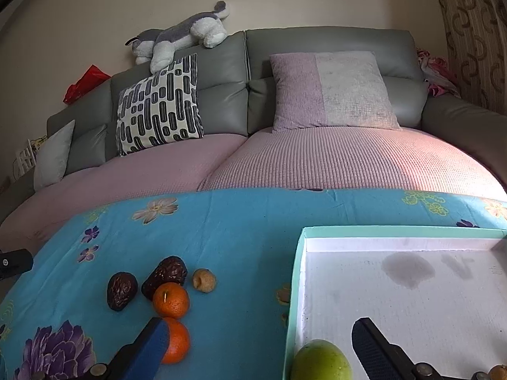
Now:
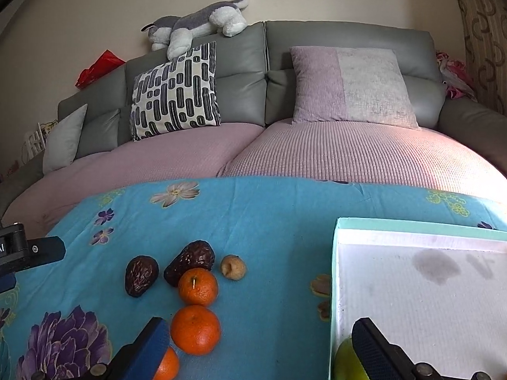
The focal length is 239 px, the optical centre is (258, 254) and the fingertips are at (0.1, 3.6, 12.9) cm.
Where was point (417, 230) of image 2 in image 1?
[388, 234]
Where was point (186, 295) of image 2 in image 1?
[159, 308]
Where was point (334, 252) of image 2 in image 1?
[297, 262]
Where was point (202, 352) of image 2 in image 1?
[173, 361]
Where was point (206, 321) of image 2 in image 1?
[175, 332]
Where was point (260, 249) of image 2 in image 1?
[230, 261]
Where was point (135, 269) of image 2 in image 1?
[115, 285]
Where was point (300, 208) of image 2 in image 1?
[271, 218]
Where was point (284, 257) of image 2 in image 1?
[253, 268]
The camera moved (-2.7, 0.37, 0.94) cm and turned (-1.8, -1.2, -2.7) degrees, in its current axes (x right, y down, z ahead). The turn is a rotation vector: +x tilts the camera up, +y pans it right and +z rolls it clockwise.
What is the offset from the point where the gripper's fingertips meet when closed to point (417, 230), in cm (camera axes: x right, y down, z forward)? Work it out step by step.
Match in image 1: (388, 234)
Lens distortion: too large to triangulate
Estimated depth ≈ 20.9 cm
Right of the camera ≈ 16.6 cm
Down from the camera ≈ -2.5 cm
Offset = (right, down, depth) - fingertips = (16.6, -2.5, 20.9) - (0.1, 3.6, 12.9) = (16.5, -6.1, 8.0) cm
Is that point where the fingertips would close? no
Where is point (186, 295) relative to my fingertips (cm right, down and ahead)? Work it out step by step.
Match in image 1: (159, 308)
Lens distortion: too large to triangulate
Estimated depth ≈ 19.3 cm
Right of the camera ≈ -6.1 cm
Down from the camera ≈ 3.5 cm
Offset = (right, down, depth) - fingertips = (-6.1, 3.5, 19.3) - (0.1, 3.6, 12.9) = (-6.2, -0.1, 6.4) cm
Is that point where the fingertips would close? no
